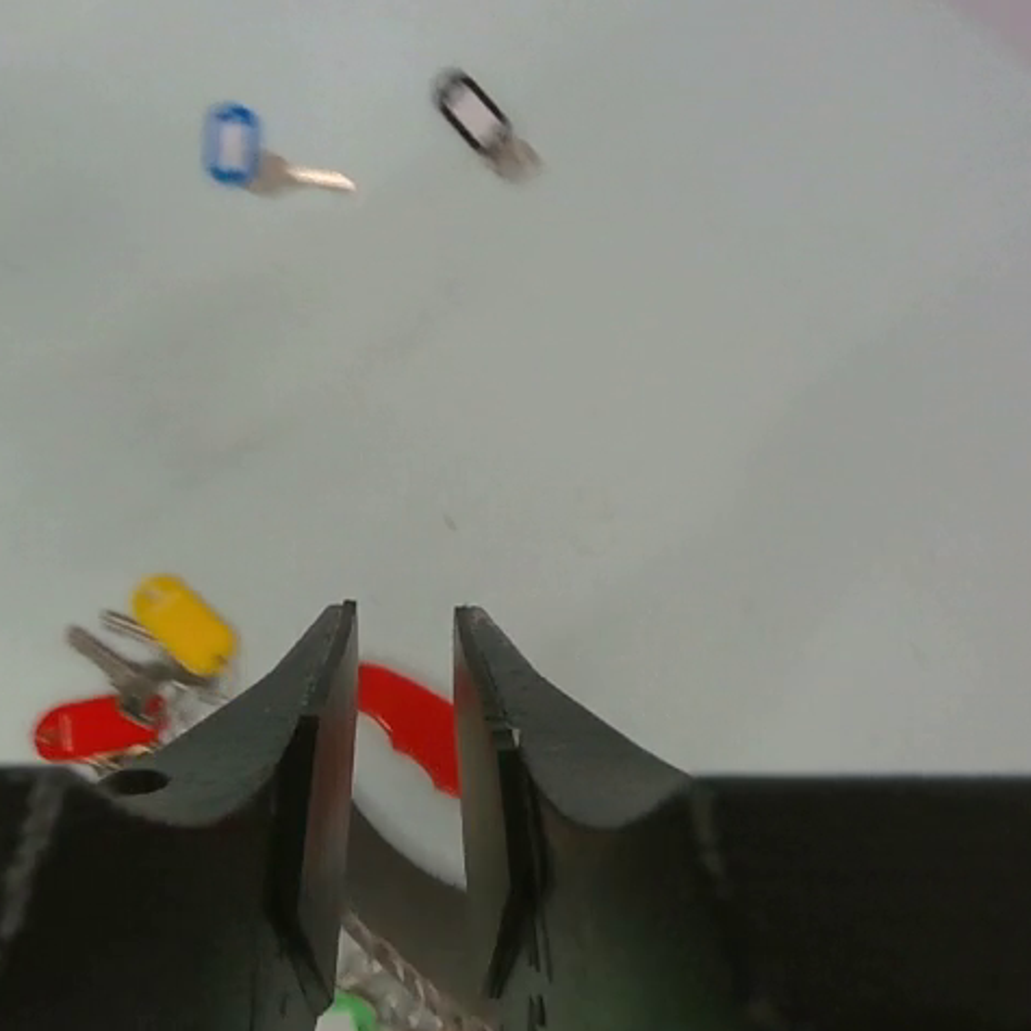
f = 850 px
[request] Rotate the picture 90 degrees clockwise: which edge, top or bottom, is the blue-tagged key seen at x=231, y=124 now closer to?
[reply] top
[request] Suppose the blue-tagged key seen at x=231, y=124 gets bumped leftward in the photo. Does that move it toward the centre?
[reply] no
[request] Does the silver key seen at x=278, y=174 appear somewhere other than left of the photo's centre?
[reply] no
[request] If this photo were flipped left-to-right, on which side would the silver key seen at x=278, y=174 appear, right or left?
[reply] right
